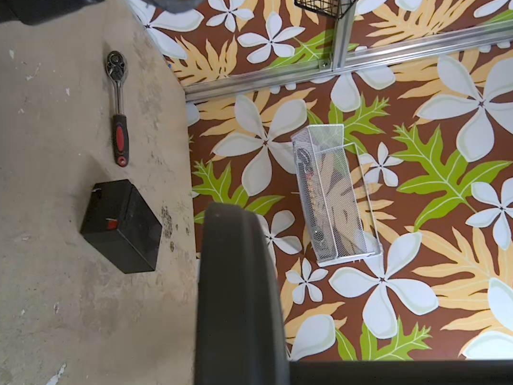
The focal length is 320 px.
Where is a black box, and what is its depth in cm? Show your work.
Location: (121, 227)
Edges: (91, 194), (156, 259)
Span in pixels = √((156 − 91)² + (259 − 194)²) = 92 px
Physical span ≈ 11.0 cm
Depth = focal length × physical span / span in pixels = 320 × 11.0 / 92 = 38.3 cm
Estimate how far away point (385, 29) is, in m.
0.727
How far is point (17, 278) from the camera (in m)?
0.276
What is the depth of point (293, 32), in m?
0.707
